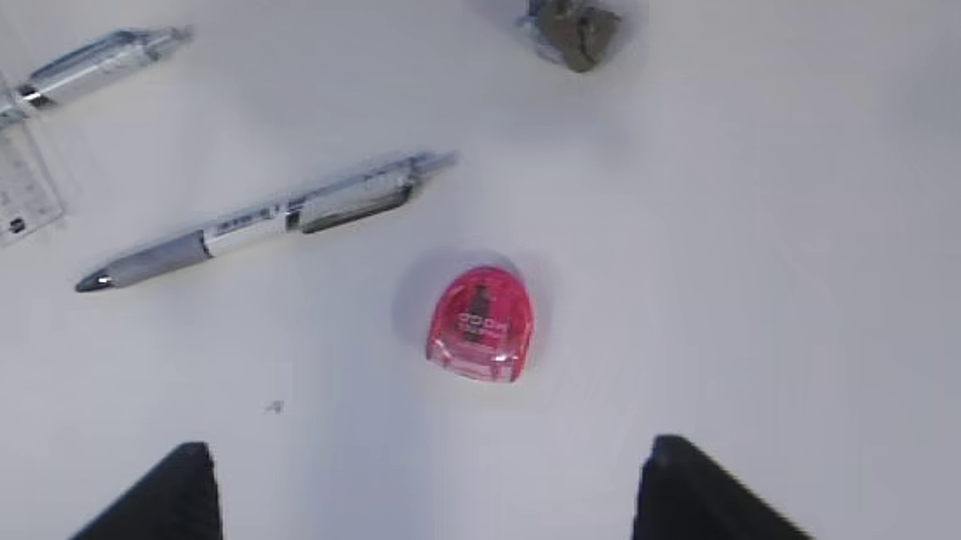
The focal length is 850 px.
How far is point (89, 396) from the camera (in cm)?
34.2
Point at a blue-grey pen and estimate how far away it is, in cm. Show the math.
Location: (385, 187)
Edge pixels: (76, 288), (439, 170)
Apparent size = √((439 - 76)² + (288 - 170)²) = 382 px
Actual size ≈ 14.6 cm
Depth = focal length × actual size / apparent size = 850 × 14.6 / 382 = 32.5 cm
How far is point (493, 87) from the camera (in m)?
0.313
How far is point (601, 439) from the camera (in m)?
0.322
